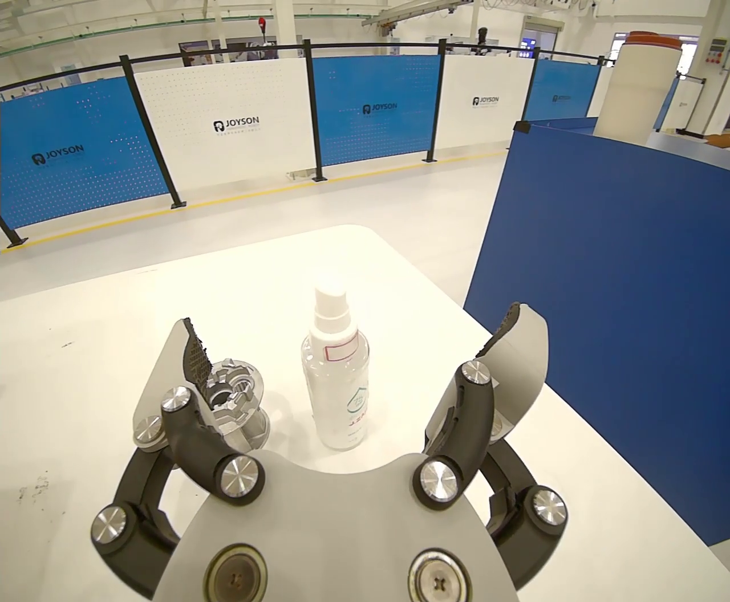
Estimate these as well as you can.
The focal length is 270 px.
Can you tell me whether the spot at <598, 188> or the spot at <437, 363> is closer to the camera?
Answer:
the spot at <437, 363>
nearer the camera? the spot at <77, 529> or the spot at <341, 328>
Answer:
the spot at <341, 328>
Please determine whether the spot at <368, 65> is closer to the camera than the spot at <125, 97>. (yes/no)
Answer:
no
The spot at <341, 328> and the spot at <368, 65>: distance?
Answer:
312.9 centimeters
Determine whether the spot at <294, 135> is located at a distance greater than 430 centimeters from the camera. (yes/no)
Answer:
no
How much distance lies between the spot at <598, 188> and the spot at <294, 135>, point to point?
Answer:
265.8 centimeters
